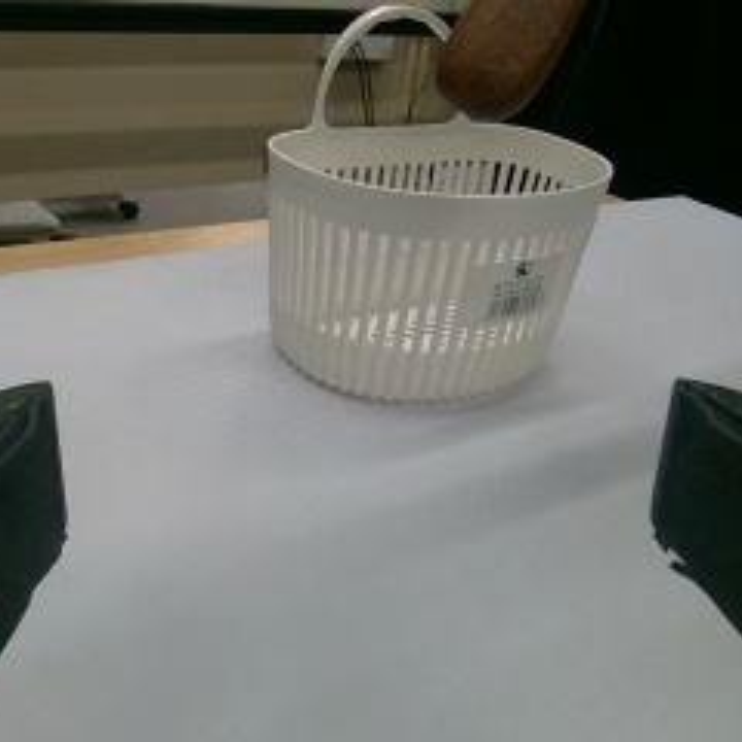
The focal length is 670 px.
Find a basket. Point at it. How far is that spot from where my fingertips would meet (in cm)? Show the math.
Where the fingertips would meet: at (342, 415), depth ≈ 11.4 cm
Basket: at (428, 264), depth ≈ 26.6 cm
Forward = object depth − fingertip depth = 26.6 − 11.4 = 15.2 cm
Right of the fingertips ≈ 4.7 cm
Down from the fingertips ≈ -5.0 cm
Straight-line distance = √(forward² + right² + down²) = √(15.2² + 4.7² + (-5.0)²) = 16.7 cm
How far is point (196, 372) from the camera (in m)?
0.324
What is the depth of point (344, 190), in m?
0.260
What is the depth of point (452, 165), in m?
0.366
